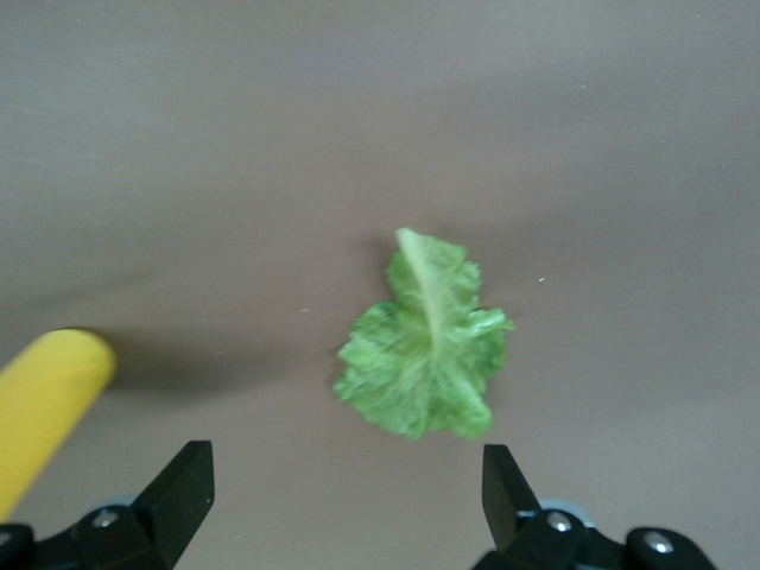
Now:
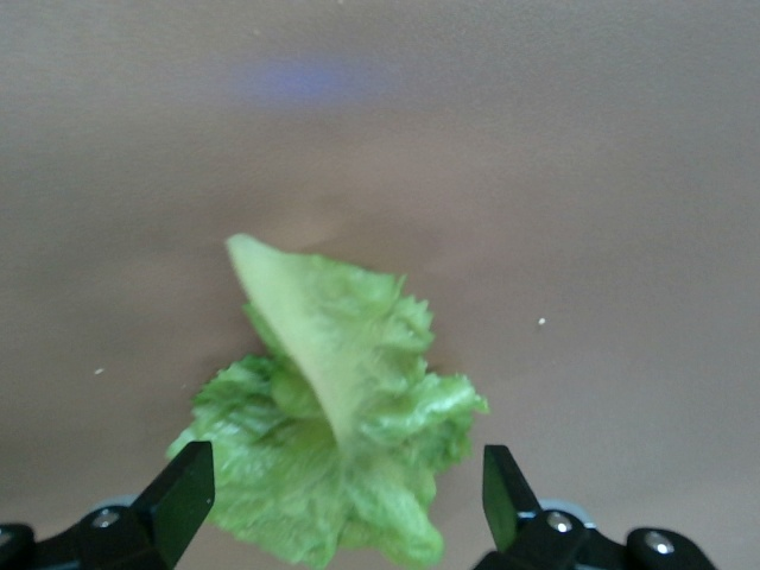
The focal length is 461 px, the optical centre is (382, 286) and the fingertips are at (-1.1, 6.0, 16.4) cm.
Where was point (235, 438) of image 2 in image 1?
[373, 348]
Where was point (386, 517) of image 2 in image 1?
[456, 394]
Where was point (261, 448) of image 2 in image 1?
[386, 354]
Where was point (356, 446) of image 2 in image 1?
[442, 345]
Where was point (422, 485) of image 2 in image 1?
[477, 382]
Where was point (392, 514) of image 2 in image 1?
[460, 392]
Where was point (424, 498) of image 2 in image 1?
[479, 390]
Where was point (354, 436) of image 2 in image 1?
[441, 337]
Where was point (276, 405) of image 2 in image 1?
[395, 329]
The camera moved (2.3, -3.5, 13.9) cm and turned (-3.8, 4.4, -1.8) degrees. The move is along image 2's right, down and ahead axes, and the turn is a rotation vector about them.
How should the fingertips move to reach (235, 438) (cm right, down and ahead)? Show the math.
Match in image 1: (373, 348)
Lens distortion: small
Without the rotation = (373, 348) rotated by (3.8, -4.4, 1.8) degrees = (336, 316)
Parallax in y = 316 - 438 = -122 px
Pixels from centre = 316 - 286 = 30 px
Depth = (focal length * move down - pixels from centre * move ahead) / parallax = (461 * (-3.5) - 30 * 13.9) / (-122) = (-1613.5 - 417) / (-122) = -2030.5 / (-122) = 16.6 cm
Right of the camera = (x - centre x) * depth / focal length = (235 - 382) * 16.6 / 461 = -5.3 cm
Down from the camera = (y - centre y) * depth / focal length = (438 - 286) * 16.6 / 461 = 5.5 cm
Offset = (right, down, depth) - fingertips = (-5.3, 5.5, 16.6) - (-1.1, 6.0, 16.4) = (-4.2, -0.5, 0.2) cm
Between the fingers? maybe
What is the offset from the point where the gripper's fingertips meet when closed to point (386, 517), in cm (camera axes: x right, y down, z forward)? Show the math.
Match in image 1: (456, 394)
Lens distortion: small
Without the rotation = (456, 394) rotated by (3.8, -4.4, 1.8) degrees = (416, 363)
Parallax in y = 363 - 517 = -154 px
Pixels from centre = 363 - 286 = 77 px
Depth = (focal length * move down - pixels from centre * move ahead) / parallax = (461 * (-3.5) - 77 * 13.9) / (-154) = (-1613.5 - 1070.3) / (-154) = -2683.8 / (-154) = 17.4 cm
Right of the camera = (x - centre x) * depth / focal length = (386 - 382) * 17.4 / 461 = 0.2 cm
Down from the camera = (y - centre y) * depth / focal length = (517 - 286) * 17.4 / 461 = 8.7 cm
Offset = (right, down, depth) - fingertips = (0.2, 8.7, 17.4) - (-1.1, 6.0, 16.4) = (1.3, 2.7, 1.0) cm
Between the fingers? no
